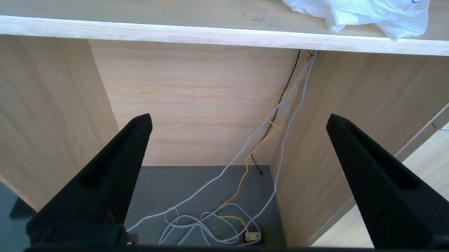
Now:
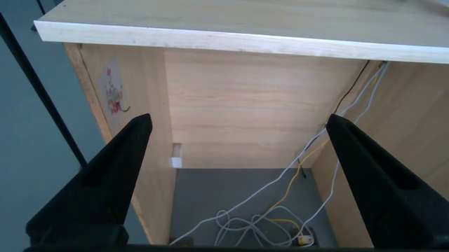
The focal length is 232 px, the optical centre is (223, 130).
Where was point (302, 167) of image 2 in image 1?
[256, 164]
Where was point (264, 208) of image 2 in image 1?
[215, 204]
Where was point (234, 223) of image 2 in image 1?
[182, 220]
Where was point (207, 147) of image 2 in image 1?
[158, 142]
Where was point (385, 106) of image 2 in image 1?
[315, 101]
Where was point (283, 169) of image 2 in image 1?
[241, 166]
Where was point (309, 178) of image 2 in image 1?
[267, 175]
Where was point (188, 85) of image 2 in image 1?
[122, 80]
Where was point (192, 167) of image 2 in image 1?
[148, 163]
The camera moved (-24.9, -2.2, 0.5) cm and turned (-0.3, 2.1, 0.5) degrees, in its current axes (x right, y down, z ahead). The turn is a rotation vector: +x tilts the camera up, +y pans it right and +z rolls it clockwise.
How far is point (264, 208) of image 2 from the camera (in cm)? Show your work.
Same point in image 1: (215, 204)
Lens distortion: small
Without the rotation = (215, 204) rotated by (0.3, -2.1, -0.5) degrees = (207, 203)
Parallax in x = 207 - 264 = -57 px
Pixels from centre = 207 - 223 = -16 px
Depth = (focal length * move right - pixels from centre * move ahead) / parallax = (232 * (-24.9) - (-16) * 0.5) / (-57) = (-5776.8 - (-8)) / (-57) = -5768.8 / (-57) = 101.2 cm
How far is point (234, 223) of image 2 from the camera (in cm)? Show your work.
Same point in image 1: (182, 220)
Lens distortion: small
Without the rotation = (182, 220) rotated by (0.3, -2.1, -0.5) degrees = (174, 220)
Parallax in x = 174 - 234 = -60 px
Pixels from centre = 174 - 223 = -49 px
Depth = (focal length * move right - pixels from centre * move ahead) / parallax = (232 * (-24.9) - (-49) * 0.5) / (-60) = (-5776.8 - (-24.5)) / (-60) = -5752.3 / (-60) = 95.9 cm
